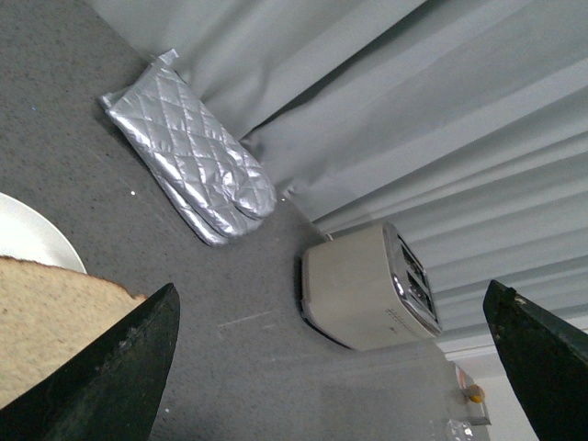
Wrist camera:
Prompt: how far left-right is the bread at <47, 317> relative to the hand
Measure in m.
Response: 0.187 m left.

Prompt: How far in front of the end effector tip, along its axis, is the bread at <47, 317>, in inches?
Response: 4.5 in.

